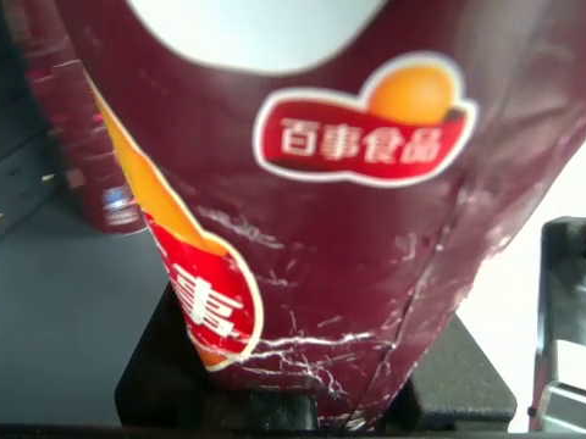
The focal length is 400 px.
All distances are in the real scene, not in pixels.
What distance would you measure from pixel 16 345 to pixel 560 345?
492mm

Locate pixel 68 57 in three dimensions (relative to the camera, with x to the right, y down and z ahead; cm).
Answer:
(-11.9, -8.6, 20.2)

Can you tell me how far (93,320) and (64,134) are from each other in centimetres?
11.9

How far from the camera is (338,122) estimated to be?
38 millimetres

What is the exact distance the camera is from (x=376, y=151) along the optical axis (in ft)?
0.132

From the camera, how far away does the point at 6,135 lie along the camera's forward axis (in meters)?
0.253

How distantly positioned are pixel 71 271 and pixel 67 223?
0.151 ft

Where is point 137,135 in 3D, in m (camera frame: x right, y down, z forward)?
(-0.017, -0.009, 0.041)

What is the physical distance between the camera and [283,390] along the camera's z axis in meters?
0.068

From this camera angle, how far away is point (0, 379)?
0.209 metres

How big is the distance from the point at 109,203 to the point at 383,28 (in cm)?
27.8

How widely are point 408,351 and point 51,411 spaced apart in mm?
223

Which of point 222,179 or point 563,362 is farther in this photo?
point 563,362

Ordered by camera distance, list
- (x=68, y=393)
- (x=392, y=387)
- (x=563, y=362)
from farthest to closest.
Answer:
(x=563, y=362)
(x=68, y=393)
(x=392, y=387)

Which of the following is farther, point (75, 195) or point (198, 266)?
point (75, 195)

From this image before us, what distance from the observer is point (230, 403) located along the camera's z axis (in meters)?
0.067

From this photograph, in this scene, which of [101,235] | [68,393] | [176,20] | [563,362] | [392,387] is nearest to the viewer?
[176,20]

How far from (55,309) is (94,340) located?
3.7 cm

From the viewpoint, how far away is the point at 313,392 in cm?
6.8

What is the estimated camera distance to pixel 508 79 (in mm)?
37

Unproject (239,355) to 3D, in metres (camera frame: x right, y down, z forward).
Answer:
(-0.008, 0.021, 0.062)

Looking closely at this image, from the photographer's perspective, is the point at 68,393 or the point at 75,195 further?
the point at 75,195

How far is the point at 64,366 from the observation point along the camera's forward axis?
0.730 ft
